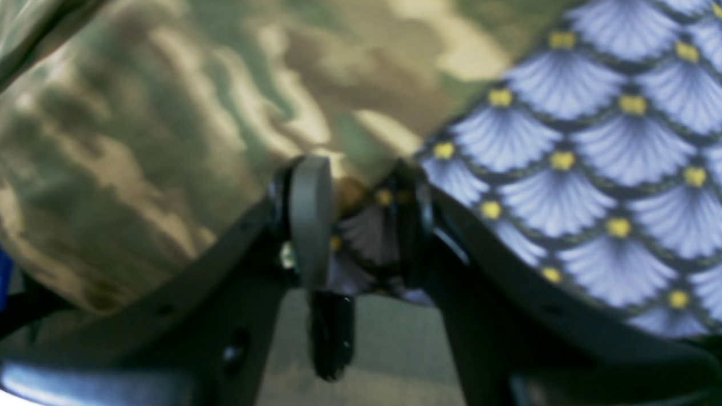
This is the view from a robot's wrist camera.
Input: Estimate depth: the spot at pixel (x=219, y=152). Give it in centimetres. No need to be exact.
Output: 14
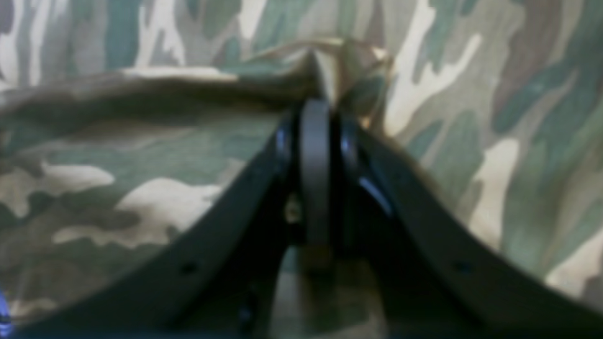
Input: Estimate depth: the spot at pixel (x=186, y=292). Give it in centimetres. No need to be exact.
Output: 6
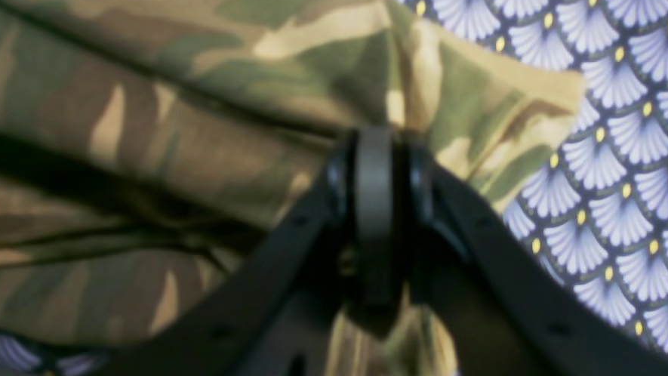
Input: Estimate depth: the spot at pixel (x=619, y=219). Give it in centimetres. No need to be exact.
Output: 18
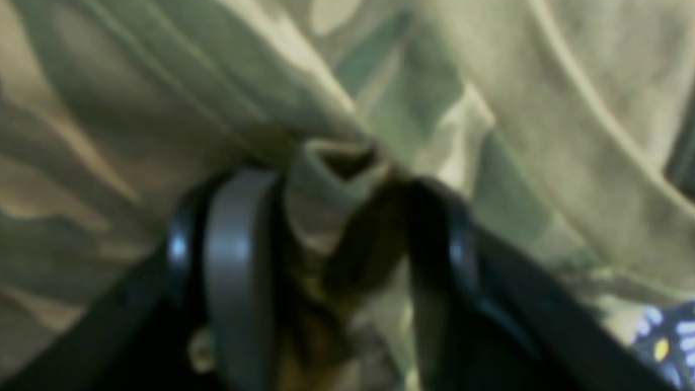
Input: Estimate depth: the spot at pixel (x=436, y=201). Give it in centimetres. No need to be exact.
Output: 9
